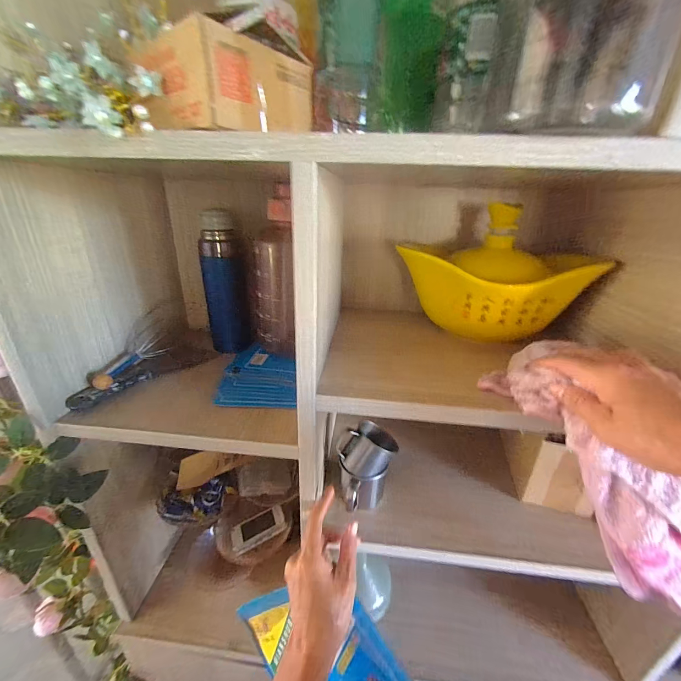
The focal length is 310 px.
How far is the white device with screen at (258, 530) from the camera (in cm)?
57.2
